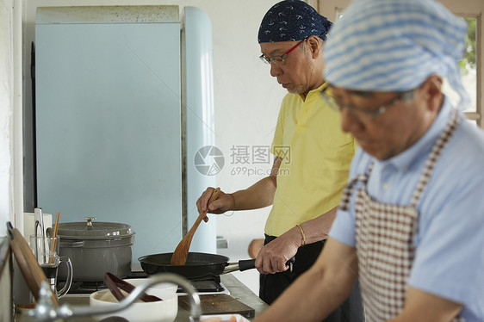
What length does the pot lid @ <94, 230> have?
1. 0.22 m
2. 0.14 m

1. 0.22 m

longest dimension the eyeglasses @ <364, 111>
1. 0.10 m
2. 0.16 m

2. 0.16 m

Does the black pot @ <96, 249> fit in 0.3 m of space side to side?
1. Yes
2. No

1. Yes

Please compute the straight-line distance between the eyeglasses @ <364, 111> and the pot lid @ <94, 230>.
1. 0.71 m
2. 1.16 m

2. 1.16 m

